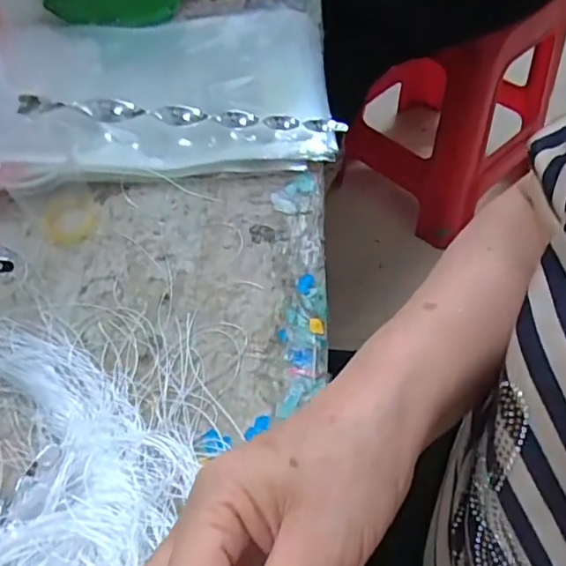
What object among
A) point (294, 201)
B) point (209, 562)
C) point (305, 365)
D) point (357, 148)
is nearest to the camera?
point (209, 562)

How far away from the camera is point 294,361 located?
1.249 feet

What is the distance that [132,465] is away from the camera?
1.092 ft

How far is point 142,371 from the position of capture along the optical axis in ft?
1.248

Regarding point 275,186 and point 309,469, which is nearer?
point 309,469

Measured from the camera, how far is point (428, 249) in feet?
3.923

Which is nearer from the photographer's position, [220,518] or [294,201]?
[220,518]

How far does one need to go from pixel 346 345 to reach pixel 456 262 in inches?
32.83

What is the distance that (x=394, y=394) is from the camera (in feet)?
0.719

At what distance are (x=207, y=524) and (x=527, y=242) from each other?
22.2 cm

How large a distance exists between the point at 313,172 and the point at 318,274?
0.102 metres

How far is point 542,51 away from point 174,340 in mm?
995

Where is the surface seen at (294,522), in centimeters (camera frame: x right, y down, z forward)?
(0.4, 8.0, 18.9)

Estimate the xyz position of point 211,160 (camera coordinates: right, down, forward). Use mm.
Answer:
(-61, -103, 482)

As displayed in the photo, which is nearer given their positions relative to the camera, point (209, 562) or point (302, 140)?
point (209, 562)

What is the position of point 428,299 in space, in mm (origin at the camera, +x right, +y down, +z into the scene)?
(69, 8, 270)

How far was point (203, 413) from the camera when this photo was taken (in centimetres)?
36.1

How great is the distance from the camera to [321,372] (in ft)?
1.249

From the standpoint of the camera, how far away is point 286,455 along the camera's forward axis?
0.197 m

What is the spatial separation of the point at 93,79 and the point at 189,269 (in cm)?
34.7

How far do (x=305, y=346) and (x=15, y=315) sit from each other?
21.1cm

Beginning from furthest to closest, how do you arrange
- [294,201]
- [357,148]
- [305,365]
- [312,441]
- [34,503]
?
[357,148] > [294,201] > [305,365] > [34,503] > [312,441]

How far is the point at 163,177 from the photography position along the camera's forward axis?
47.6 centimetres
